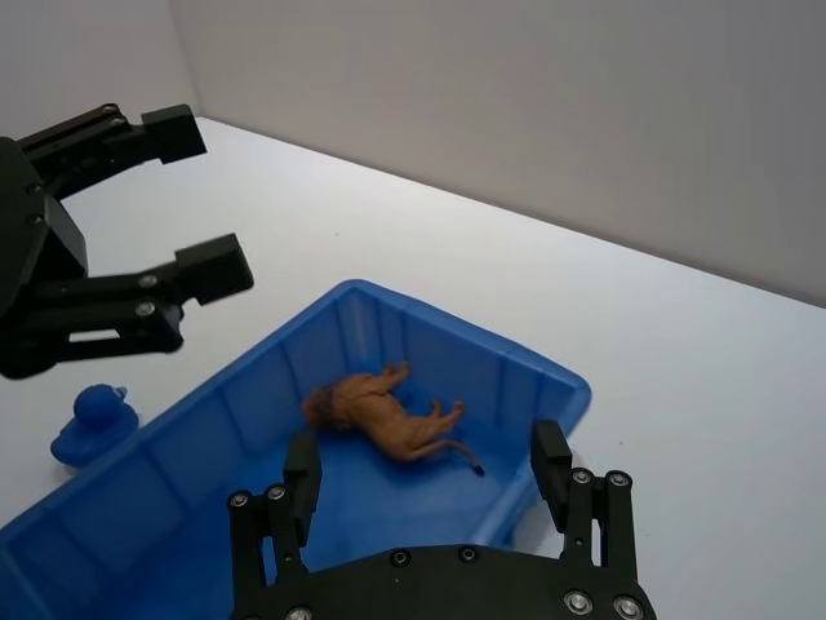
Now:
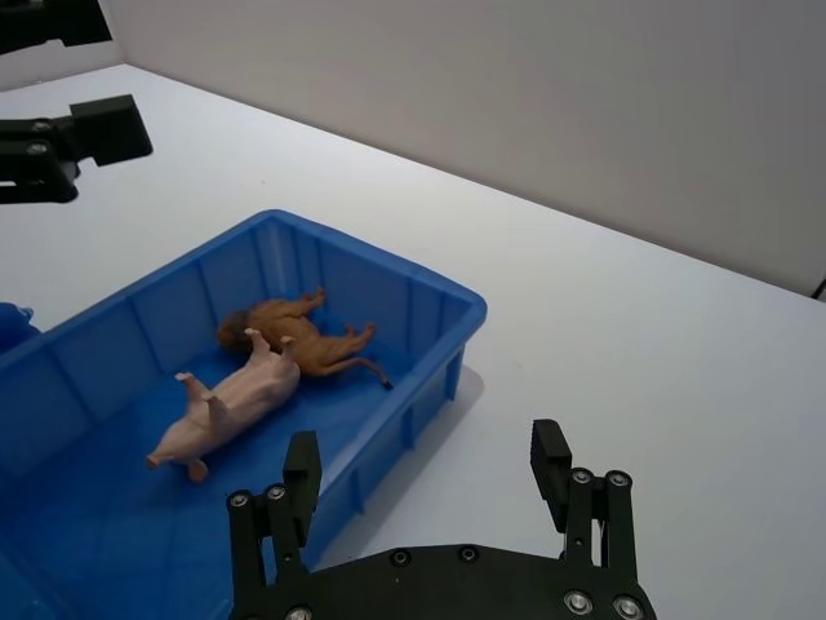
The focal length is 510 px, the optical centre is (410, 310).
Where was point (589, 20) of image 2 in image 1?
[683, 55]
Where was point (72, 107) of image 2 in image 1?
[177, 253]
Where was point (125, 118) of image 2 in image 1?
[226, 257]
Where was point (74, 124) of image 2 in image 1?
[179, 273]
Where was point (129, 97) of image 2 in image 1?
[233, 237]
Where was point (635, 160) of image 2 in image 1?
[739, 200]
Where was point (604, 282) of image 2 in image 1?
[709, 337]
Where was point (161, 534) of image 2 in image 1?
out of view
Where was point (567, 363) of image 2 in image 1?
[676, 438]
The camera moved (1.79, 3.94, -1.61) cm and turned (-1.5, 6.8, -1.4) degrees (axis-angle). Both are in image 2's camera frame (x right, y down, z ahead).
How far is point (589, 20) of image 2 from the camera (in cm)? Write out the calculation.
In image 1: (683, 55)
Lens distortion: small
Without the rotation = (683, 55) rotated by (1.5, -6.8, 1.4) degrees = (618, 58)
Shift in y = 58 − 20 = 38 px
Pixels from centre = 58 − 310 = -252 px
Depth = (focal length × move down − pixels from centre × move ahead) / shift = (510 × 3.94 − (-252) × (-1.61)) / 38 = (2009.4 − 405.72) / 38 = 1603.68 / 38 = 42.2 cm
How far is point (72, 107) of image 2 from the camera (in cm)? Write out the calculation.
In image 1: (177, 253)
Lens distortion: small
Without the rotation = (177, 253) rotated by (1.5, -6.8, 1.4) degrees = (100, 228)
Shift in y = 228 − 107 = 121 px
Pixels from centre = 228 − 310 = -82 px
Depth = (focal length × move down − pixels from centre × move ahead) / shift = (510 × 3.94 − (-82) × (-1.61)) / 121 = (2009.4 − 132.02) / 121 = 1877.38 / 121 = 15.5 cm
